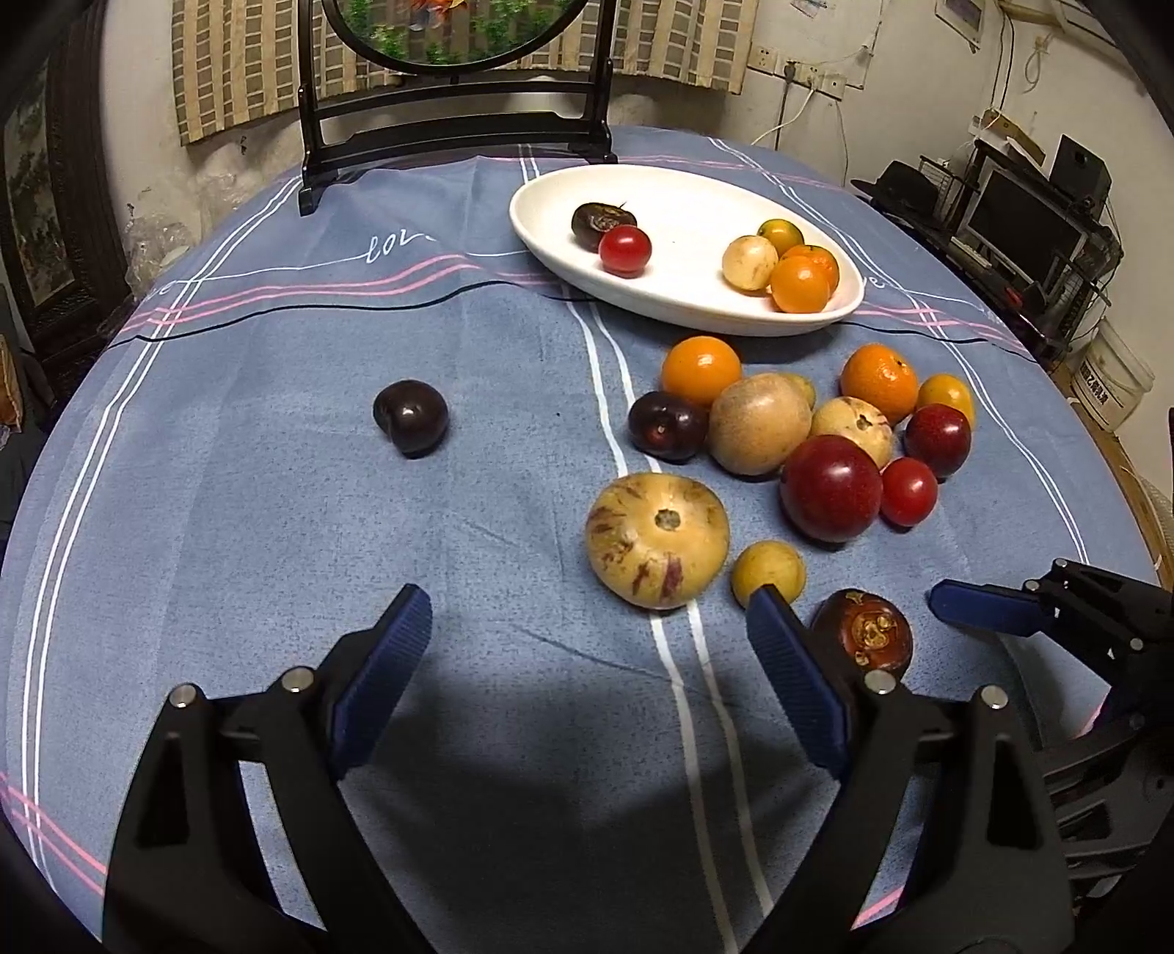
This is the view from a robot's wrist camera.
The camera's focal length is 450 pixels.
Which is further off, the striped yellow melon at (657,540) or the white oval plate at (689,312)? the white oval plate
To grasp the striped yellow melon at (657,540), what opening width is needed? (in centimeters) 4.5 cm
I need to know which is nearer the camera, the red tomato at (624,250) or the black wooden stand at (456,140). the red tomato
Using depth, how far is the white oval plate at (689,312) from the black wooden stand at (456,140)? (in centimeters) 41.0 cm
